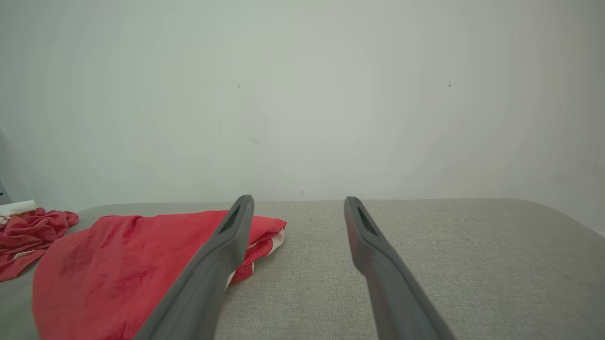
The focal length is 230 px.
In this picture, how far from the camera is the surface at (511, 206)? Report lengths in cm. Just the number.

38.0

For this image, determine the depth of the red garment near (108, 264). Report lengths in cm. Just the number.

20.8

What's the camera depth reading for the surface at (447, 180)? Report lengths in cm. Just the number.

63.6

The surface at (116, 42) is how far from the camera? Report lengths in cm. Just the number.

63.6

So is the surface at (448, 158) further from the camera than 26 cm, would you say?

yes

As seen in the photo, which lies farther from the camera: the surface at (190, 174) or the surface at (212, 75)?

surface at (190, 174)

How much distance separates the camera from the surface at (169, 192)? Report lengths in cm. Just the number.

79.2

